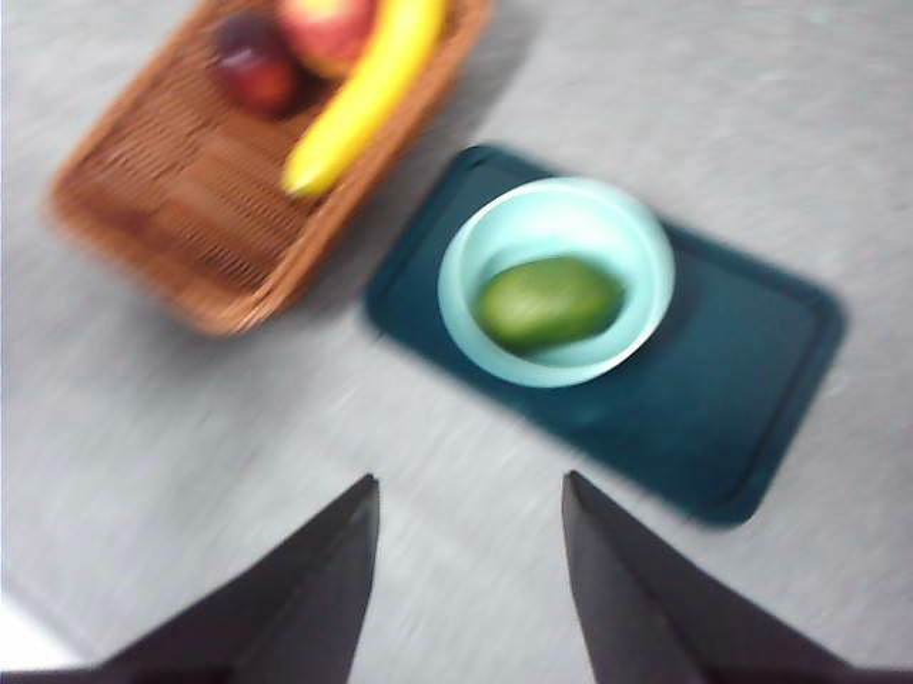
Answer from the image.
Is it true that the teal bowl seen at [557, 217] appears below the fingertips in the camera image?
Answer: No.
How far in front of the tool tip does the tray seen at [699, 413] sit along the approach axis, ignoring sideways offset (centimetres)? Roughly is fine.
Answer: About 22 centimetres.
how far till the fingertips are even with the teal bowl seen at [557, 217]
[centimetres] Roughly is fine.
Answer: About 27 centimetres.
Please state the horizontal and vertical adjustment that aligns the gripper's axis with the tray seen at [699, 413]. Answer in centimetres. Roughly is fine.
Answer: Right 13 centimetres, down 10 centimetres.
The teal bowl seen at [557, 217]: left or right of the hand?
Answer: Right.
